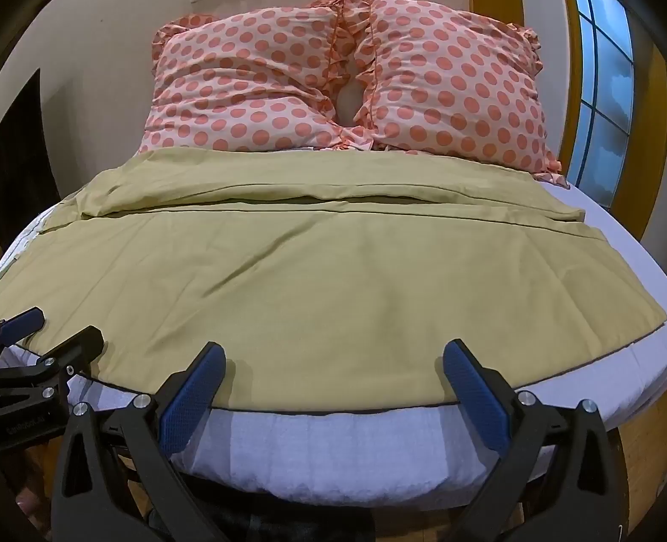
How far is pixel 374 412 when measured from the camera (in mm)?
95

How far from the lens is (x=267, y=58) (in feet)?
1.228

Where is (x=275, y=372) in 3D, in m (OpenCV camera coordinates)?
(-0.026, 0.045, 0.108)

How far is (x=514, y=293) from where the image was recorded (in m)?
0.143

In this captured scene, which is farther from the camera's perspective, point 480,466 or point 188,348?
point 188,348

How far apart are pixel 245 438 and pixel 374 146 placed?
1.411 ft

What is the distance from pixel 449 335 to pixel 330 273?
0.256ft

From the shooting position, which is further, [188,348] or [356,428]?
[188,348]

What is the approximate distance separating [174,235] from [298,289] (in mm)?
131

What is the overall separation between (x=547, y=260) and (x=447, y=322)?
0.135 meters

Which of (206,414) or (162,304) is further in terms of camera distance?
(162,304)

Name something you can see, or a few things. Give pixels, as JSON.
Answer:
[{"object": "window", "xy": [603, 100]}]

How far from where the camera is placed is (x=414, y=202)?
0.235 metres

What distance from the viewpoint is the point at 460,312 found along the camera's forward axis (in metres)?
0.134

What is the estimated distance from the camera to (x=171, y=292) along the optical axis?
0.467ft

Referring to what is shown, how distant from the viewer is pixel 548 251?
0.181m

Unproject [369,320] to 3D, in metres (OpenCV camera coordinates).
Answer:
(0.018, 0.025, 0.131)

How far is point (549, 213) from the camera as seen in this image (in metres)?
0.238
